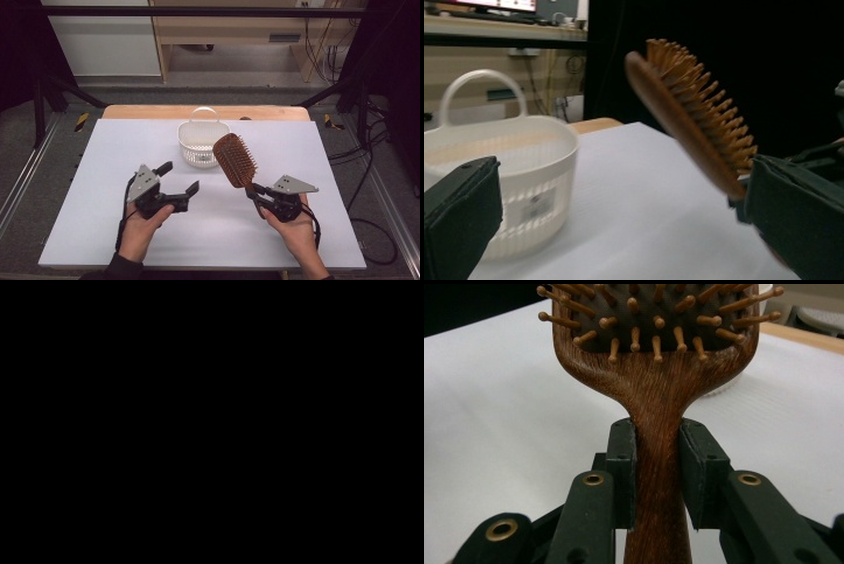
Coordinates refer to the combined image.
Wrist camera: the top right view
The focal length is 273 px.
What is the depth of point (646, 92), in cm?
17.6
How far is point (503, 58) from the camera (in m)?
1.412
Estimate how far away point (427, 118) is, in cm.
191.2
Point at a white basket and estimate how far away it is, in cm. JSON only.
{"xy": [517, 183], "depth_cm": 22.5}
